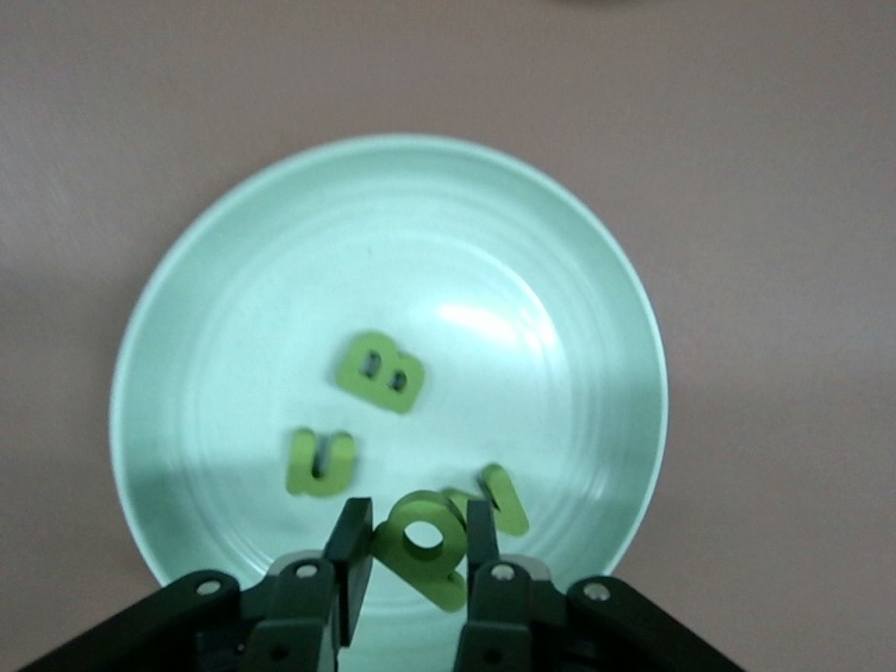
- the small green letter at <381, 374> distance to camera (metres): 0.199
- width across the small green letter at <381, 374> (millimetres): 29
